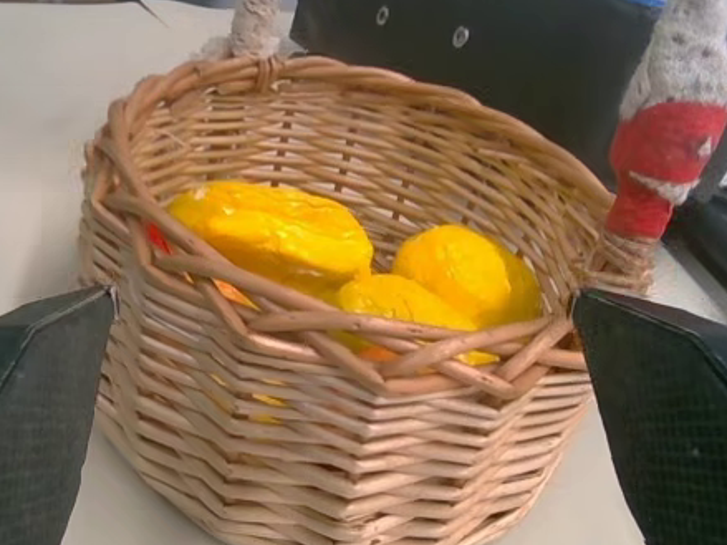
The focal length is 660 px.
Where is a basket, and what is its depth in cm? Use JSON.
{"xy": [333, 463], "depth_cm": 15.6}
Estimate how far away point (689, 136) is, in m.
0.145
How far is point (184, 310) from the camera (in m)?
0.153
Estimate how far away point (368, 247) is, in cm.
27.1
